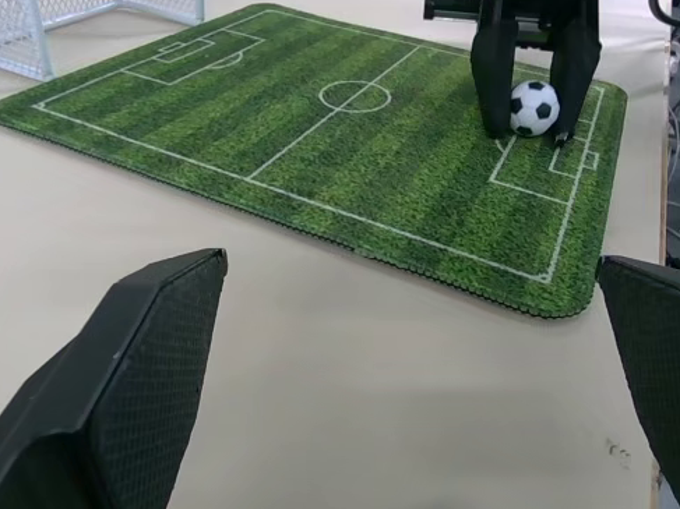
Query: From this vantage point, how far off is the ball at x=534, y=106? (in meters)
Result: Somewhere near 0.22m.
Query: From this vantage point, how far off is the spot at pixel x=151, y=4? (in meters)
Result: Somewhere near 0.33m.
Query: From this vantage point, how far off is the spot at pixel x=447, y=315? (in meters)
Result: Somewhere near 0.15m.
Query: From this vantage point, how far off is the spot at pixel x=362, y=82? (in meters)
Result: Somewhere near 0.26m.
